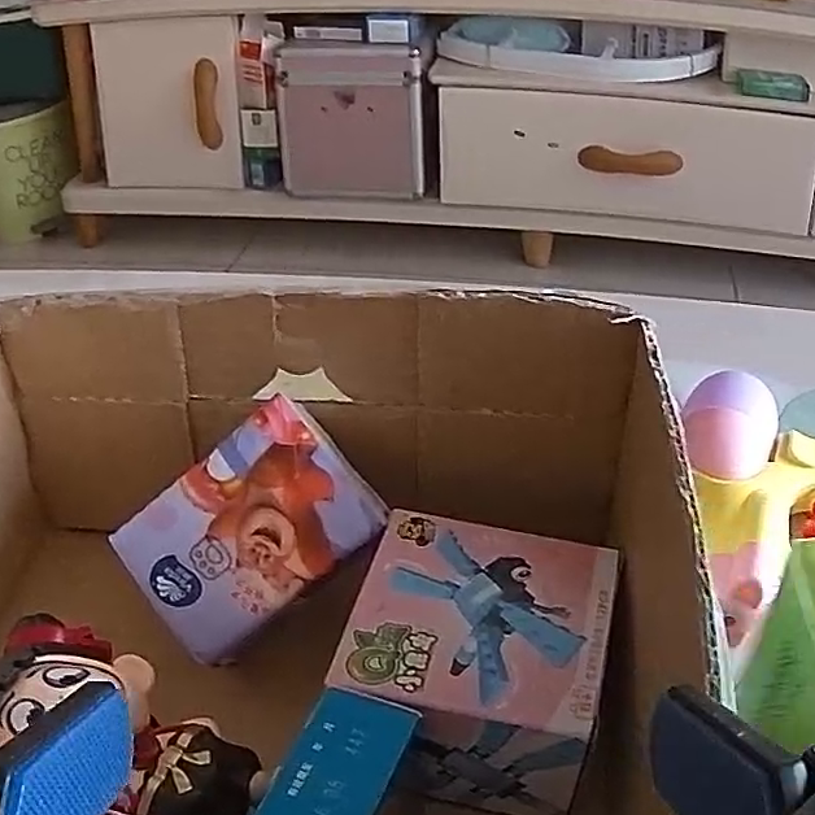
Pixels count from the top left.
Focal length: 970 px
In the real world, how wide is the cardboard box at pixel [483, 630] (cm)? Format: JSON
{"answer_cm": 7.4}
